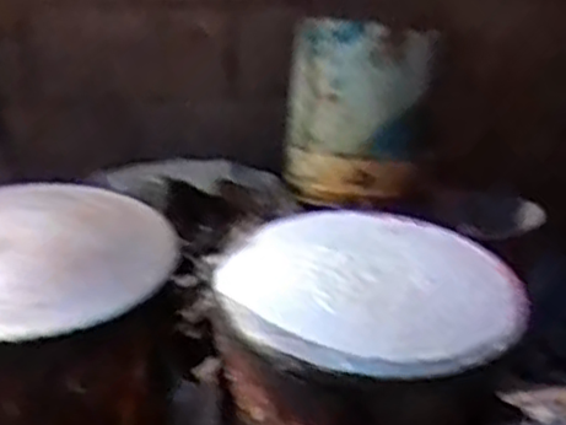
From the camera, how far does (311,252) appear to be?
1.053 meters

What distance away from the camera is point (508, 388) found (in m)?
1.586

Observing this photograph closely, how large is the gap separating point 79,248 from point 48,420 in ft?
0.710

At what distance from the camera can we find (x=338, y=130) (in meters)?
1.425

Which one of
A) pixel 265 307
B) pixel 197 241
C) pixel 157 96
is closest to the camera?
pixel 265 307

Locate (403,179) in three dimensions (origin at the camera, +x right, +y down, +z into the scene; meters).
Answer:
(0.213, -0.058, 1.476)

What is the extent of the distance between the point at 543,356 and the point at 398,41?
68.5 centimetres

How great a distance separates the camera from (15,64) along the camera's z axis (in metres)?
1.556

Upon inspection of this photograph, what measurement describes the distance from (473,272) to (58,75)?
2.988 feet

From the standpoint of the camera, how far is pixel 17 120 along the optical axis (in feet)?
5.254

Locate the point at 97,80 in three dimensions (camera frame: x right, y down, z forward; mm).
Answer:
(-356, -254, 1617)

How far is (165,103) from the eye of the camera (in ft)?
5.456

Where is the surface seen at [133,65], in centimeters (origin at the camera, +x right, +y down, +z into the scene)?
(-28.7, -28.2, 161.4)

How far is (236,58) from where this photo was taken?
160.5 centimetres

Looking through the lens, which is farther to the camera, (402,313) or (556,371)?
(556,371)

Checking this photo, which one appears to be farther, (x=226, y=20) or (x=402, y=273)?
(x=226, y=20)

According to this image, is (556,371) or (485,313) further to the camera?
(556,371)

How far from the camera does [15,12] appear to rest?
150.7 centimetres

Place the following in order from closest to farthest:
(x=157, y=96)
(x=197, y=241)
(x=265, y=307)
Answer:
(x=265, y=307) → (x=197, y=241) → (x=157, y=96)

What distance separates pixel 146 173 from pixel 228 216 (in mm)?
219

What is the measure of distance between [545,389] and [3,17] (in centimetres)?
121.6

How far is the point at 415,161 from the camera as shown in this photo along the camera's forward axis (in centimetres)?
149.6

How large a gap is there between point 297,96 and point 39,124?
1.676 ft
